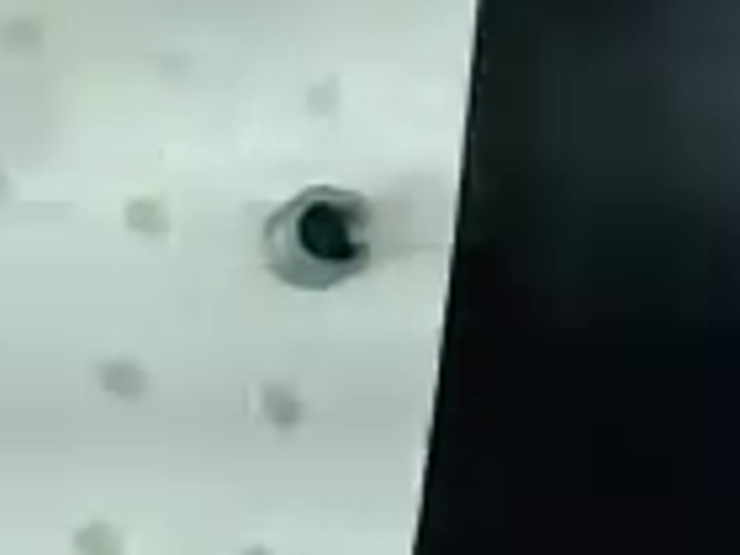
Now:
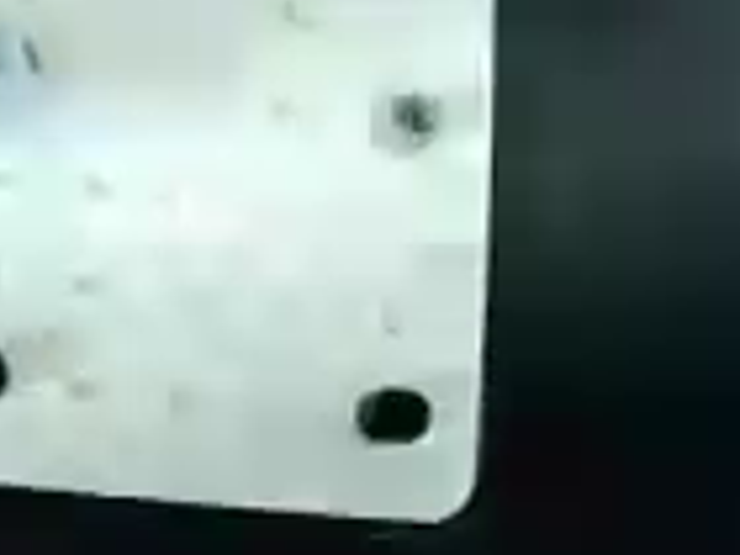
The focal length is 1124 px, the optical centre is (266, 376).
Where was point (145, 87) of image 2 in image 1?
out of view
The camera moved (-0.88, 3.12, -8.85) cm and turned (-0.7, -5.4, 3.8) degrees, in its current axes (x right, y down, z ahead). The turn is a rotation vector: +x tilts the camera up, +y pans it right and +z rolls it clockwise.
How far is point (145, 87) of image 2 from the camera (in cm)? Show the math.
Same point in image 1: out of view, so can't triangulate
Depth: about 22.1 cm
